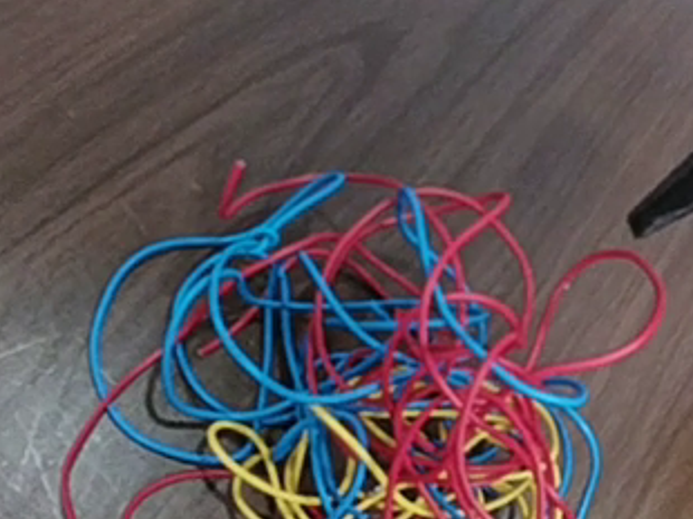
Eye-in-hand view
Of point x=542, y=99 and point x=387, y=397, the lower depth value goes to point x=387, y=397.
Of point x=457, y=99 and point x=217, y=511, the one sitting further away is point x=457, y=99.
Looking at point x=213, y=50 and point x=609, y=171, the camera sits closer to point x=213, y=50.
The camera is separated from point x=544, y=157 by 10.6 inches.
The 3D distance between point x=542, y=99 and point x=213, y=50 comes to 5.1 inches.
